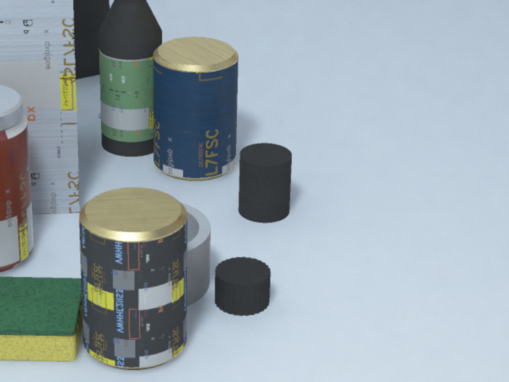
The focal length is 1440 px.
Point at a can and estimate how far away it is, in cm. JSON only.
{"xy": [134, 277], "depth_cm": 96.5}
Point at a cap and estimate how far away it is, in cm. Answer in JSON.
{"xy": [242, 286], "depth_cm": 105.9}
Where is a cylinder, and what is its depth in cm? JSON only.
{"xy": [265, 182], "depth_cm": 118.2}
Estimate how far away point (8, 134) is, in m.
1.068
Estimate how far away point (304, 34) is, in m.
1.587
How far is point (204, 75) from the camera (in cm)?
121.5
